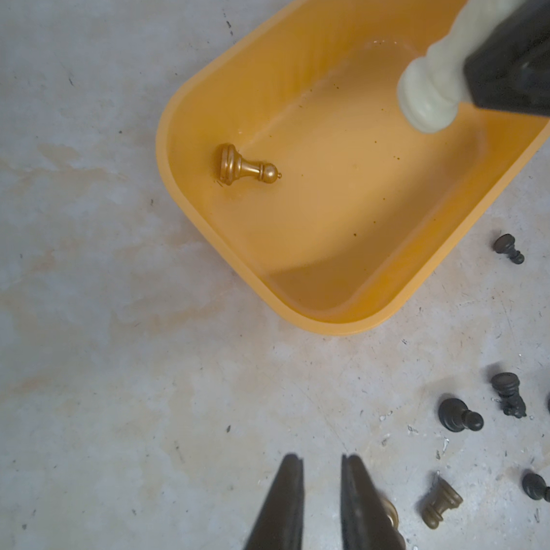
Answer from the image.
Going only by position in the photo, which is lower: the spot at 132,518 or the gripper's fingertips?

The spot at 132,518.

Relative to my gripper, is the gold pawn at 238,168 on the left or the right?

left

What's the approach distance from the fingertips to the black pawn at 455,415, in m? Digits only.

0.092

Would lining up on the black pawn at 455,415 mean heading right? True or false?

True.

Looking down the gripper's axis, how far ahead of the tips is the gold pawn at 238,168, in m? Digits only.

0.169

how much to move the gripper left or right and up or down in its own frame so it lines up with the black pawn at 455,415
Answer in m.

right 0.097, down 0.087

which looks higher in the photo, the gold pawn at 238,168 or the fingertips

The gold pawn at 238,168.

